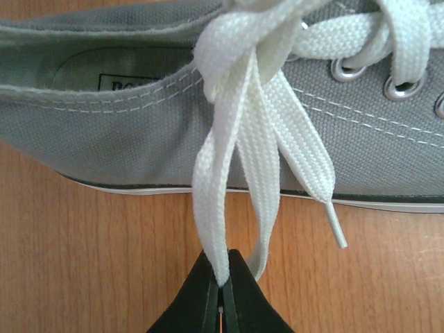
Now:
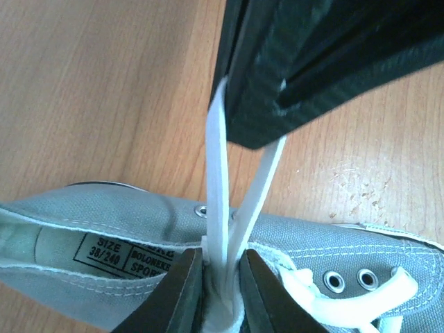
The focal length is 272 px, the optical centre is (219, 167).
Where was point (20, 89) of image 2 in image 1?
out of view
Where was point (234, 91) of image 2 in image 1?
moved
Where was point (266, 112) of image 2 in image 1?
moved
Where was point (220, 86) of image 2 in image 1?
moved
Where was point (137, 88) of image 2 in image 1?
out of view
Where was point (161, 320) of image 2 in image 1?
on the gripper
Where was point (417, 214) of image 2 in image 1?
out of view
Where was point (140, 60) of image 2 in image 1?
out of view
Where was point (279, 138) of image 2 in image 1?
moved
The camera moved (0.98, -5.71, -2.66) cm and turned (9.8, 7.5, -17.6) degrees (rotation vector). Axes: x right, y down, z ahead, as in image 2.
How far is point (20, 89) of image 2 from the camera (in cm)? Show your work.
Same point in image 1: out of view, so can't triangulate
Depth ≈ 17.0 cm
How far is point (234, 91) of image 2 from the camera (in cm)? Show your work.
Same point in image 1: it moved, so can't triangulate
Depth ≈ 6.3 cm
